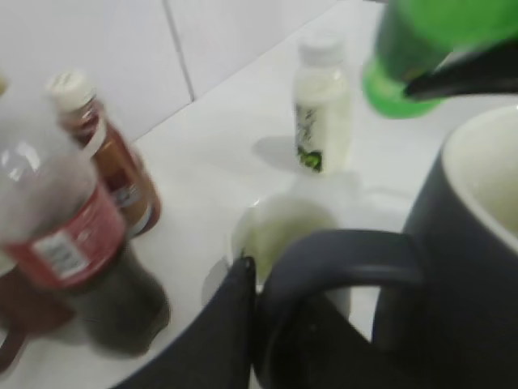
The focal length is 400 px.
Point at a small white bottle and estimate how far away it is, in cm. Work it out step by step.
Pixel: (320, 88)
Edges: (295, 103), (350, 103)
Span in the image = 350 - 295 = 55 px
Actual span ≈ 5.1 cm
Depth = focal length * actual span / span in the image = 400 * 5.1 / 55 = 37.1 cm
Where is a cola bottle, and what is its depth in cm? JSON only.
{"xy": [63, 231], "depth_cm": 20.4}
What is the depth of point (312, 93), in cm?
34.8
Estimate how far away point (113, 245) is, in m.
0.237
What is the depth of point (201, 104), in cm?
54.0
